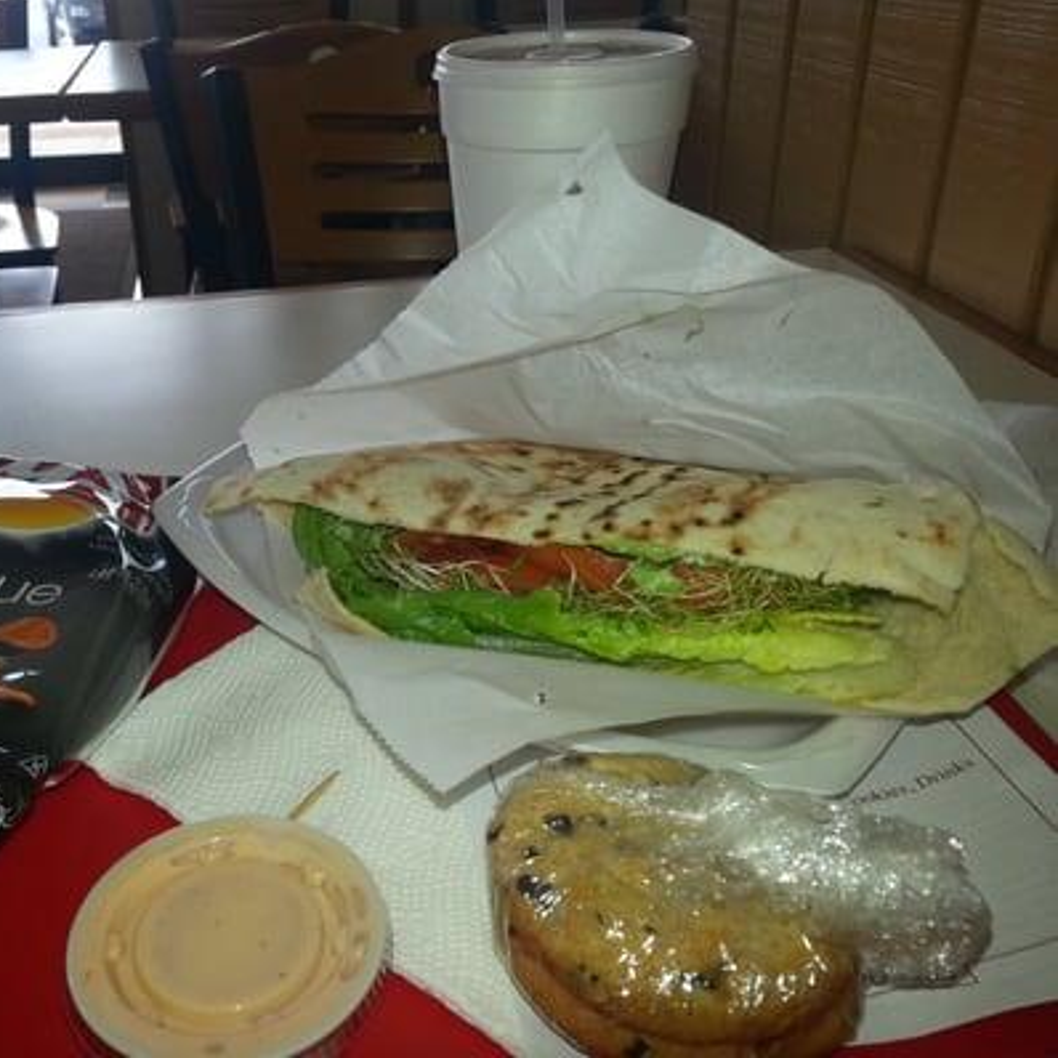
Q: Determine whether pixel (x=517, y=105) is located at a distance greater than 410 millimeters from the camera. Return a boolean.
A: true
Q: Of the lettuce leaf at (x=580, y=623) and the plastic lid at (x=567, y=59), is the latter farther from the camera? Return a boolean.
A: true
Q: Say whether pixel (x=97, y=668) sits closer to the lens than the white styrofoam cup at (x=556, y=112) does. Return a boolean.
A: true
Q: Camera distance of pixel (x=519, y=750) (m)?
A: 0.423 meters
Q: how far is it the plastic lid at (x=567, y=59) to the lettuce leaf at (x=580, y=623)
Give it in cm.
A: 24.1 centimeters
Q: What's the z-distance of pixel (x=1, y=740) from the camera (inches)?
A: 16.3 inches
